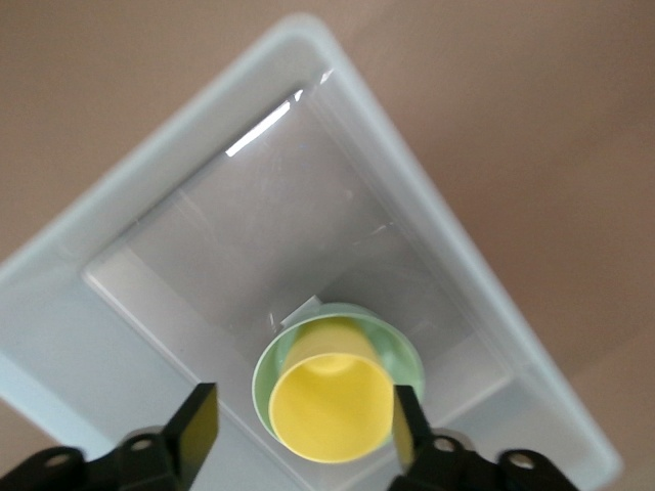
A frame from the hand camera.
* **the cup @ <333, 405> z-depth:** 0.280 meters
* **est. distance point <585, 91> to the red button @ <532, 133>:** Can't see any red button
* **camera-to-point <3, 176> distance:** 0.276 meters
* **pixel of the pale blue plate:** Not in view
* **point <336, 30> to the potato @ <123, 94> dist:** No potato visible
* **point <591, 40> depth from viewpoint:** 0.271 meters
